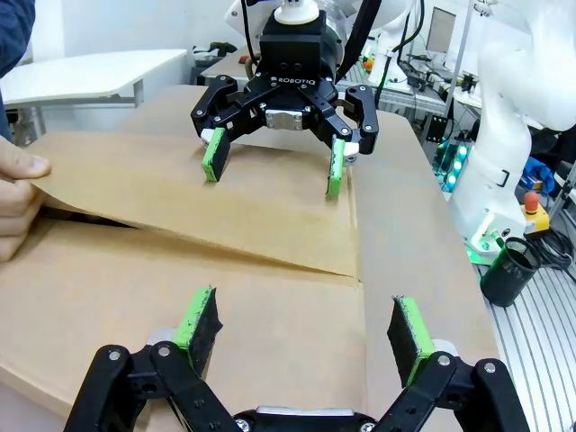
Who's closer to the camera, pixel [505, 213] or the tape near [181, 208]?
Of pixel [505, 213] and the tape near [181, 208], nearest the camera position is the tape near [181, 208].
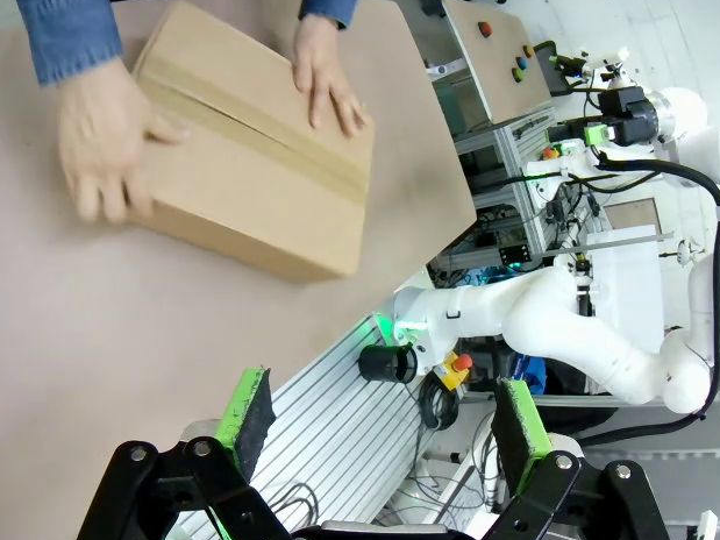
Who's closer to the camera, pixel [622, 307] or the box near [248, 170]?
Of pixel [622, 307] and the box near [248, 170], nearest the camera position is the box near [248, 170].
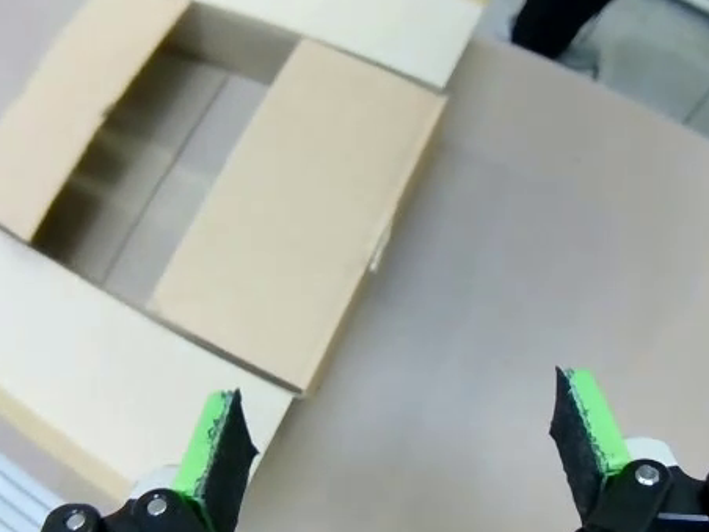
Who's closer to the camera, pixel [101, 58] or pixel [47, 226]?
Of pixel [101, 58] and pixel [47, 226], nearest the camera position is pixel [101, 58].
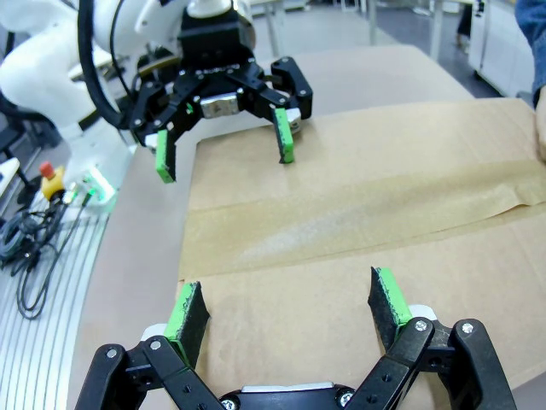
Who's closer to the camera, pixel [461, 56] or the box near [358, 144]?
Of pixel [461, 56] and the box near [358, 144], nearest the camera position is the box near [358, 144].
